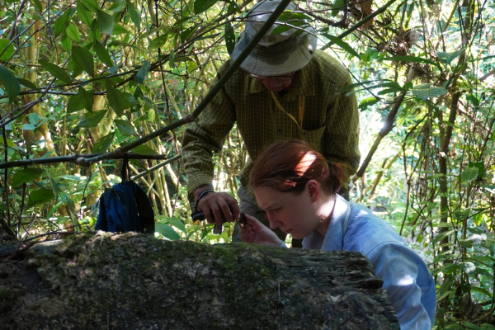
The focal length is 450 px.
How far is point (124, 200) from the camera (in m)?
1.60
